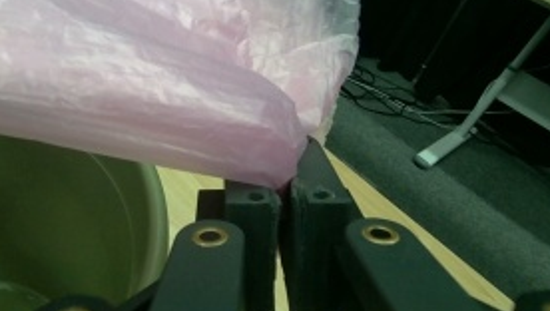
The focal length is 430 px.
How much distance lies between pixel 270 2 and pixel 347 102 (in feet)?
6.222

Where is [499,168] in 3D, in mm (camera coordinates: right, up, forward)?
(953, -52, 1972)

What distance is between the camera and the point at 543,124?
5.985ft

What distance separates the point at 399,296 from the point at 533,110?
204.3 centimetres

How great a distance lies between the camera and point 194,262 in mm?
62

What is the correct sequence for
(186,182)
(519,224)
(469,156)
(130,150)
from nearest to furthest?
(130,150), (186,182), (519,224), (469,156)

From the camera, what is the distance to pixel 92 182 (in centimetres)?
22.9

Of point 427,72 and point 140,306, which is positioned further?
point 427,72

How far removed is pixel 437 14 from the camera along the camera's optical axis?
2085mm

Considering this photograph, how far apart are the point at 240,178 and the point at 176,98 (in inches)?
0.80

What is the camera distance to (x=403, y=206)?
159.5 centimetres

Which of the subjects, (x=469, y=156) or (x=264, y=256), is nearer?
(x=264, y=256)

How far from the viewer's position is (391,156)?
5.868 feet

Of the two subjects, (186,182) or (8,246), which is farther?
(186,182)

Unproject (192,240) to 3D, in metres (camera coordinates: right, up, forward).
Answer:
(-0.013, -0.013, 0.068)

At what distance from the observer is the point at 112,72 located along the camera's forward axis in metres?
0.078

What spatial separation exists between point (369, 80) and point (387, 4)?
1.189ft

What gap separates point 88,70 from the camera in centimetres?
7.7

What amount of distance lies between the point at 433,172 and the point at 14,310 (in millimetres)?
1701

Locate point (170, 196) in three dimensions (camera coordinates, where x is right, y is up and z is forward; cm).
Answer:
(-10.8, -4.2, 44.0)

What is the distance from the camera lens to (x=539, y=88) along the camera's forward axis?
1.824m

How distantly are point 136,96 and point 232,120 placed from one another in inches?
0.72

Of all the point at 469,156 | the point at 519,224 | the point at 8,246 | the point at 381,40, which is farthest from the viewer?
the point at 381,40
